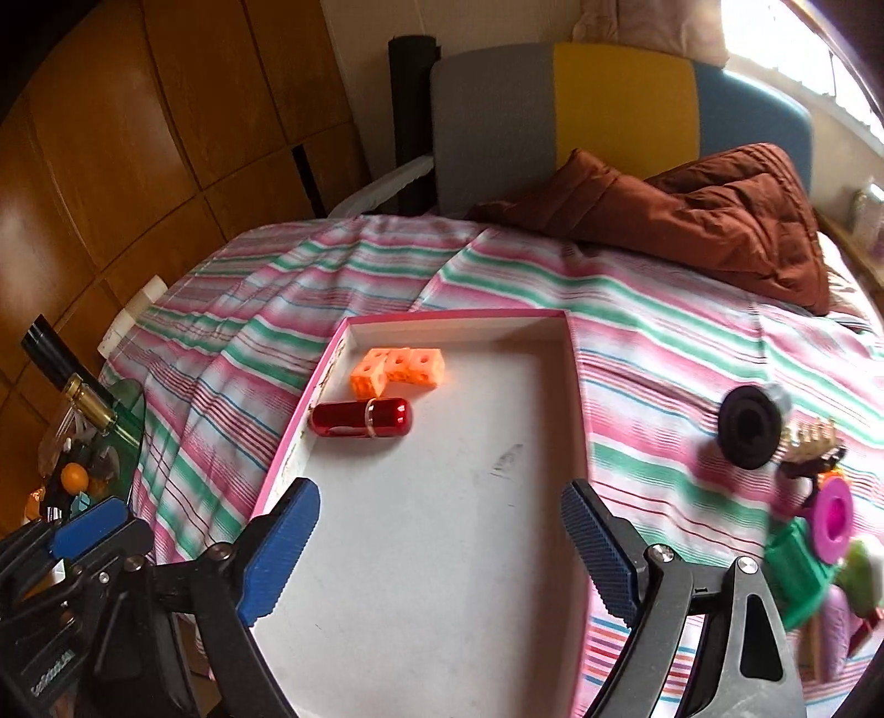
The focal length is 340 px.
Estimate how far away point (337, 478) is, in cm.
21.7
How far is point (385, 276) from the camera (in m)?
0.38
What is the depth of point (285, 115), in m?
0.81
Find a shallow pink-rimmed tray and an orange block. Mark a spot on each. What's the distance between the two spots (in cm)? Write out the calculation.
Shallow pink-rimmed tray: at (434, 594), depth ≈ 15.9 cm
Orange block: at (425, 365), depth ≈ 23.9 cm
Gap in the image plane ≈ 12.7 cm
Depth gap = 23.9 - 15.9 = 8.0 cm
Distance = sqrt(gap in the image plane^2 + depth gap^2) = sqrt(12.7^2 + 8.0^2) = 15.0 cm
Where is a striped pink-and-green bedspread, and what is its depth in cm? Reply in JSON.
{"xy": [225, 352], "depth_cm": 33.8}
